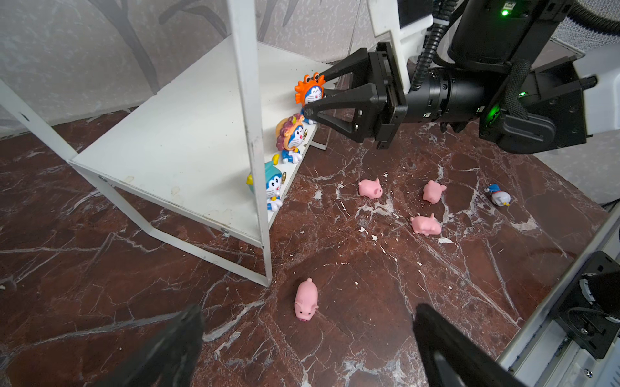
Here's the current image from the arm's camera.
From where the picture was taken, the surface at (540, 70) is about 23 cm away.
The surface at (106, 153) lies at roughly 21 cm from the camera.
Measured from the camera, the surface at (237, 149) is 24 cm away.
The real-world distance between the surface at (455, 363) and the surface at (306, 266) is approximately 29 cm.
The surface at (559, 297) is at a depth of 36 cm.
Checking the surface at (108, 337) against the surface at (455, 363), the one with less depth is the surface at (455, 363).
